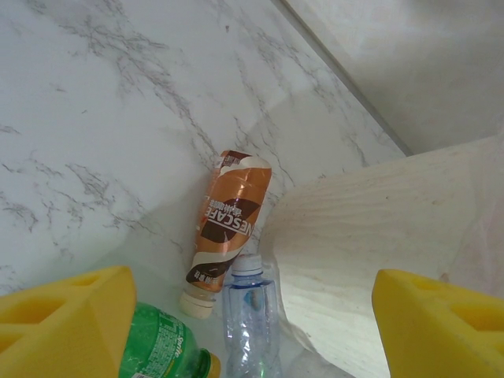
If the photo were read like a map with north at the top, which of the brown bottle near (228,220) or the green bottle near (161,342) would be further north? The brown bottle
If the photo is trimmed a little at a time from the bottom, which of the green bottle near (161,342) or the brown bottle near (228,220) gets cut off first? The green bottle
